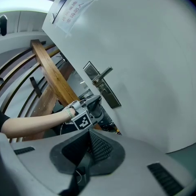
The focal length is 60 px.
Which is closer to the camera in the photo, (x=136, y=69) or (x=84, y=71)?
(x=136, y=69)

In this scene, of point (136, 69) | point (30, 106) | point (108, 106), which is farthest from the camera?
point (30, 106)

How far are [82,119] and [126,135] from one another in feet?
1.67

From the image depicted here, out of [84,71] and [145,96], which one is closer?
[145,96]

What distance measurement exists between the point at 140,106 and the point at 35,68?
3.596ft

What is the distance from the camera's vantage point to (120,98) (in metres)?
0.38

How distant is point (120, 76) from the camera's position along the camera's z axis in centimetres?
32.0

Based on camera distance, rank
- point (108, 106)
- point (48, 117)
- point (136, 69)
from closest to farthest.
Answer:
point (48, 117), point (136, 69), point (108, 106)

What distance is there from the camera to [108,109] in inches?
17.98

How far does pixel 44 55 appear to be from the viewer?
21.77 inches

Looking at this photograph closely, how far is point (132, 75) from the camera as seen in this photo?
292mm

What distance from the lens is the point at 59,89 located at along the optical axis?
0.57m

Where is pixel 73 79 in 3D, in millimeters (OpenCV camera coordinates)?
(-1229, -947, 2971)

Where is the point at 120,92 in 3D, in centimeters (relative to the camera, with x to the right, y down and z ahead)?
(13.3, -3.4, 36.0)

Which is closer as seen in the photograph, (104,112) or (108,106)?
(108,106)

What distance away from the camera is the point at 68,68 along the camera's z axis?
0.99m

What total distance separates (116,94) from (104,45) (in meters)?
0.28

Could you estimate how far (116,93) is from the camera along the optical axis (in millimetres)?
375

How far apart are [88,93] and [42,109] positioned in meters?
0.78

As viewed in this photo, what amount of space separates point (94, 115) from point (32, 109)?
6.699ft

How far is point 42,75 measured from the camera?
1.64 meters

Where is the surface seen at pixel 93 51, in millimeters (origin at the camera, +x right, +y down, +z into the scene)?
(-18, -269, 310)

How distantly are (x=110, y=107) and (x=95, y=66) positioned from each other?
0.960 ft
